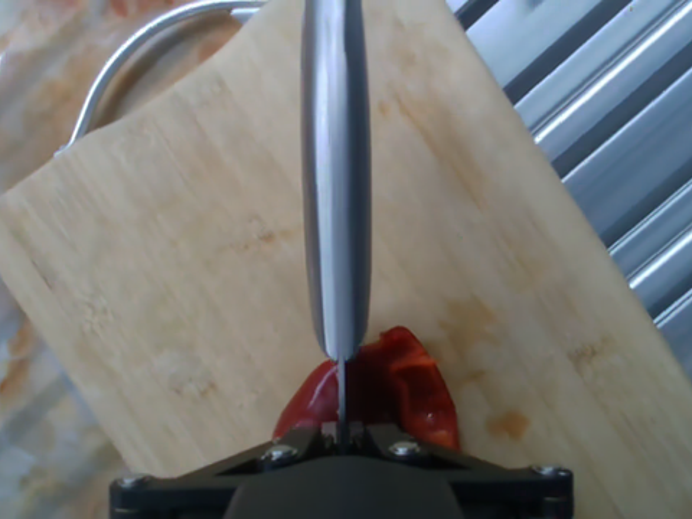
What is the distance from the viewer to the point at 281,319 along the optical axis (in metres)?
0.29

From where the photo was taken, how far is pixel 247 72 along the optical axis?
285mm

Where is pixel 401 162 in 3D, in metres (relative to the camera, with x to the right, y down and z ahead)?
(0.024, -0.042, 0.283)

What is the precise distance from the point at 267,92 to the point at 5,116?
12.9 centimetres

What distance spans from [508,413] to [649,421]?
0.200 ft

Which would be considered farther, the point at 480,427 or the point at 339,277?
the point at 480,427

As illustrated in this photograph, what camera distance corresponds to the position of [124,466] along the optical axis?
0.32 metres

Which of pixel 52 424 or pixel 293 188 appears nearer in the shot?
pixel 293 188

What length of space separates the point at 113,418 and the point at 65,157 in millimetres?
119

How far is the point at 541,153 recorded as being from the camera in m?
0.28

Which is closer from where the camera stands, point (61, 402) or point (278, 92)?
point (278, 92)

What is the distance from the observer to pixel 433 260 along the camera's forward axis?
0.935 feet

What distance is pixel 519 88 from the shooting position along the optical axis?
0.29 meters

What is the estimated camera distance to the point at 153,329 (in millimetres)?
295

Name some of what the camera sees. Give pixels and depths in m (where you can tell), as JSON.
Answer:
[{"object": "board", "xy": [180, 289], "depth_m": 0.293}, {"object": "red chunk", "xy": [397, 387]}, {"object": "knife", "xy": [336, 188]}]

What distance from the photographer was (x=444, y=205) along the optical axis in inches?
11.13

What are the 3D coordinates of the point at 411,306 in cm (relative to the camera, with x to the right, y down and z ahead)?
(2.9, 2.1, 28.7)

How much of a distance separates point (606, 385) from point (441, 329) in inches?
2.97
